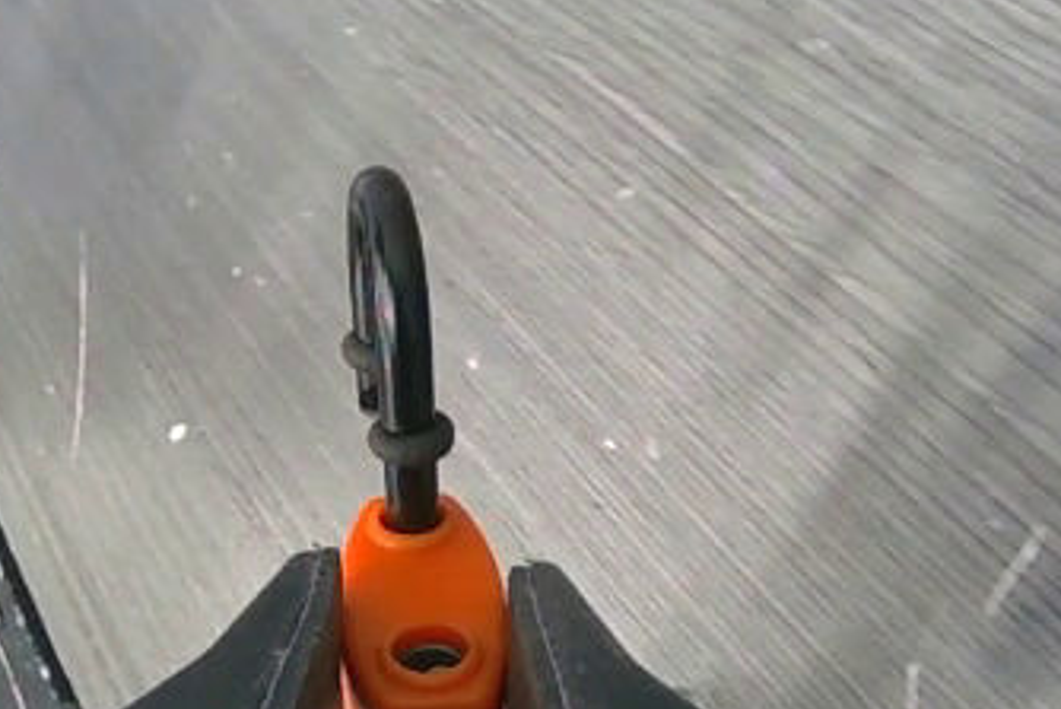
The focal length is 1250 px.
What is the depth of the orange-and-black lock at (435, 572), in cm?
14.8
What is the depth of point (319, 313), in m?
0.332
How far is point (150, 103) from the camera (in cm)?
39.9
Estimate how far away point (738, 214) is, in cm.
23.4
